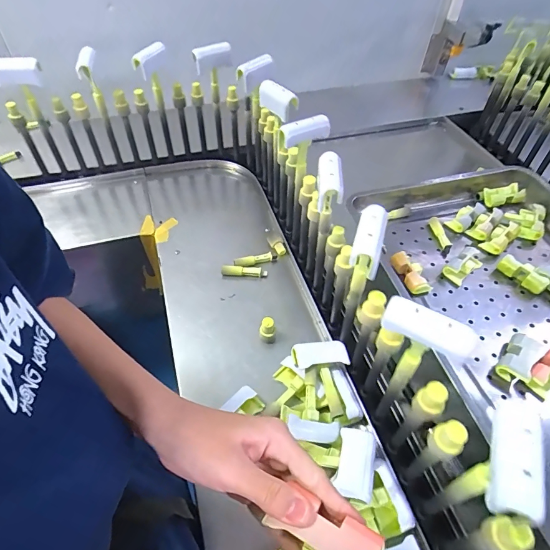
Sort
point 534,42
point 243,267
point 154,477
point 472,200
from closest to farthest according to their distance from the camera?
point 154,477 → point 243,267 → point 472,200 → point 534,42

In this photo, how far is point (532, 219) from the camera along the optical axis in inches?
27.01

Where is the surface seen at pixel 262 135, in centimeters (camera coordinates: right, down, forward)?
(-2.4, -26.0, 70.1)

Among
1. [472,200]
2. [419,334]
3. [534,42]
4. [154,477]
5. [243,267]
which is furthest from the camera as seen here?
[534,42]

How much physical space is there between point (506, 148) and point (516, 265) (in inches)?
20.48

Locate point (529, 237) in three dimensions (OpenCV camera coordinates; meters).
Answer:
(0.460, -0.067, 0.684)

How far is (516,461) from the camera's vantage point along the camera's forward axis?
24.8 cm

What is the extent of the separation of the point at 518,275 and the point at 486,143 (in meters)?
0.59

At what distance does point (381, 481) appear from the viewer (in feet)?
1.47

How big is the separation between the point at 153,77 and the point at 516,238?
2.334ft

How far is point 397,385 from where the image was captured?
16.36 inches

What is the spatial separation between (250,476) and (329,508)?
0.199ft

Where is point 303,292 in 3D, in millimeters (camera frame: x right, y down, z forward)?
(49, 30, 656)

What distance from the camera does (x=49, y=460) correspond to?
0.21 metres

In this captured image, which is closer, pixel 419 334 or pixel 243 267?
pixel 419 334

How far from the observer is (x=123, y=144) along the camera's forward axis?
78.0 cm

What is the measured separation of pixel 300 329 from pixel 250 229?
273 mm

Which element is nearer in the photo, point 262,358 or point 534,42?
point 262,358

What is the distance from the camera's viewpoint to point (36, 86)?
2.159 feet

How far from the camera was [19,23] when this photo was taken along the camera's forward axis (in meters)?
0.76

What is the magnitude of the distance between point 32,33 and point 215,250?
585 mm

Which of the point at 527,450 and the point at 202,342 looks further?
the point at 202,342

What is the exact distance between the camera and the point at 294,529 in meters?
0.25
